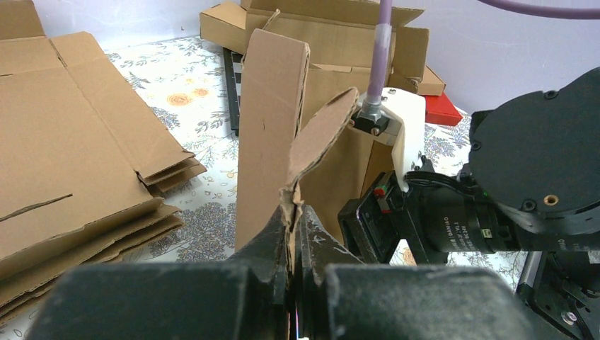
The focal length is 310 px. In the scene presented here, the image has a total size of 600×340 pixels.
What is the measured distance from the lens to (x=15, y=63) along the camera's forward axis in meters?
0.42

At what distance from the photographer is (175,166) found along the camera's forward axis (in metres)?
0.31

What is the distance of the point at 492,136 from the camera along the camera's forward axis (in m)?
0.14

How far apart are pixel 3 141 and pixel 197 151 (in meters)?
0.20

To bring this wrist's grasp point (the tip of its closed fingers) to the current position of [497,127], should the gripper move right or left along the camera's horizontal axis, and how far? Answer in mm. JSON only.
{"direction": "right", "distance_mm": 93}

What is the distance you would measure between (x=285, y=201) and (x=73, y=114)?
0.39 meters

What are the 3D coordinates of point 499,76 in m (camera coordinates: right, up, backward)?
(0.411, 0.199, -0.623)

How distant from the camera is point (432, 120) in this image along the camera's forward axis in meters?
0.60

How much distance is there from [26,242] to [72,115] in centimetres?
18.5

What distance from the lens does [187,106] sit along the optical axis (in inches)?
18.47

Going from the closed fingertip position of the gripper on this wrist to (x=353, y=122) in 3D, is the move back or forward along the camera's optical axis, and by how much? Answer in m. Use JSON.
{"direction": "forward", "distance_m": 0.070}

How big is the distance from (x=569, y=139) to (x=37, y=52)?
0.61 m

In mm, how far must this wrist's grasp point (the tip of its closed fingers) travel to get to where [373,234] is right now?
79

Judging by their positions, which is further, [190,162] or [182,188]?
[182,188]

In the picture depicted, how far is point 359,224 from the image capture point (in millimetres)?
198

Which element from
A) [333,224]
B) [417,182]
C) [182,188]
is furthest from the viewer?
[182,188]

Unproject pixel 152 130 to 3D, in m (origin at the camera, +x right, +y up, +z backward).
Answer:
(-0.185, 0.053, -0.375)

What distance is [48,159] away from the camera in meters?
0.33

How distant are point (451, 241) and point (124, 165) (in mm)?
331

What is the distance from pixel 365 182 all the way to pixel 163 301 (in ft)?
0.95

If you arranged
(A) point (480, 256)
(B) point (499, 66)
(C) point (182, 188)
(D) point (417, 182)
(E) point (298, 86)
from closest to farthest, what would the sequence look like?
(E) point (298, 86) < (D) point (417, 182) < (C) point (182, 188) < (A) point (480, 256) < (B) point (499, 66)

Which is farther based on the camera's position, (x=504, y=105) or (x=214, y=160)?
(x=214, y=160)

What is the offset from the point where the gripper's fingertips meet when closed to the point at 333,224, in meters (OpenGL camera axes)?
(0.036, -0.035, -0.173)

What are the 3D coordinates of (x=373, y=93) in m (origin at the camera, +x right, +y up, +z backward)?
(0.048, 0.052, -0.200)

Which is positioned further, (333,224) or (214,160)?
(214,160)

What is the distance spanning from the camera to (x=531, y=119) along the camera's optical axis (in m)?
0.13

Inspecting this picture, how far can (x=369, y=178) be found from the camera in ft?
1.00
